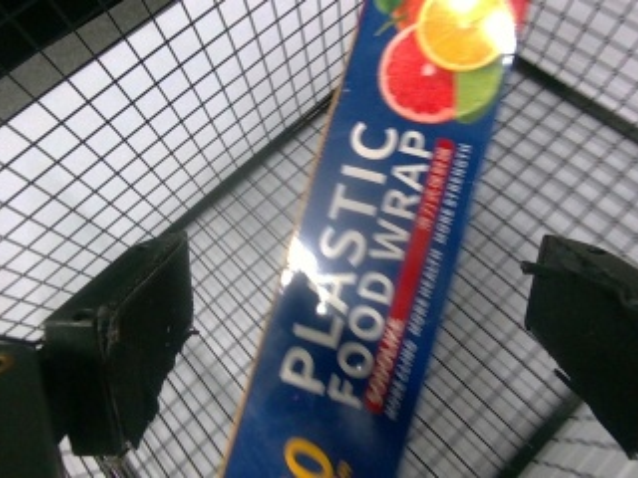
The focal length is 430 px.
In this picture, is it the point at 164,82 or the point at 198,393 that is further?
the point at 198,393

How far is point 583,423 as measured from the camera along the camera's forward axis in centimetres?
19.4

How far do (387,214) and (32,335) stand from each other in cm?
20.4

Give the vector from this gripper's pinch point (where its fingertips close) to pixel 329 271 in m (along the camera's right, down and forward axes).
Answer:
(-0.005, 0.003, 0.019)

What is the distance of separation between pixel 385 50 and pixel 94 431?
0.13m

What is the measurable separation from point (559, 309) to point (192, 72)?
0.17 m

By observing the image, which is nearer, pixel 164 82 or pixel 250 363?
pixel 164 82

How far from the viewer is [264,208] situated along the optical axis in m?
0.25

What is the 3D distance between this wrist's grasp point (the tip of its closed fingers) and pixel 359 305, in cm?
2.1

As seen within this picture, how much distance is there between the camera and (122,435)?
6.6cm

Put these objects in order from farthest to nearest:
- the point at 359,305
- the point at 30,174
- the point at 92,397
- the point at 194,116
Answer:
1. the point at 194,116
2. the point at 30,174
3. the point at 359,305
4. the point at 92,397

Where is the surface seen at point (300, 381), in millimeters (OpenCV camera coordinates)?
(-6, 43, 129)

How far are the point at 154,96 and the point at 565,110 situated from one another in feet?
0.73

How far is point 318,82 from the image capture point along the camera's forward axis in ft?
0.83

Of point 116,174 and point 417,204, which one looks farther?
point 116,174

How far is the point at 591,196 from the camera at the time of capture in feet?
0.76

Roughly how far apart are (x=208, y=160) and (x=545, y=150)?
0.19 metres

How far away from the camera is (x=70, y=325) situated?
60mm

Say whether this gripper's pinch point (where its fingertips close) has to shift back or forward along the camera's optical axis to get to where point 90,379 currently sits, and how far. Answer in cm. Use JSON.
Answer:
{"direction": "back", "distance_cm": 5.1}

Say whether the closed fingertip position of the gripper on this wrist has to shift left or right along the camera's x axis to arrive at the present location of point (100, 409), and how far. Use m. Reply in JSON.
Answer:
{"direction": "left", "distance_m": 0.040}

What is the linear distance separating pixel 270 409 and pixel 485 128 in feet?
0.35

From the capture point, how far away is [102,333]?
61 mm

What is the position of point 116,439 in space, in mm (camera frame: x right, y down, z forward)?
(-31, 30, 65)

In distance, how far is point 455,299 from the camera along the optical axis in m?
0.22

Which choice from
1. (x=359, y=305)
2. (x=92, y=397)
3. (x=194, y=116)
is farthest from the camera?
(x=194, y=116)

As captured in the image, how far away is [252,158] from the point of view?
259 mm

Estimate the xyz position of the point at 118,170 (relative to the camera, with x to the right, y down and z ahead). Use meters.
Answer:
(-0.090, -0.031, 0.194)
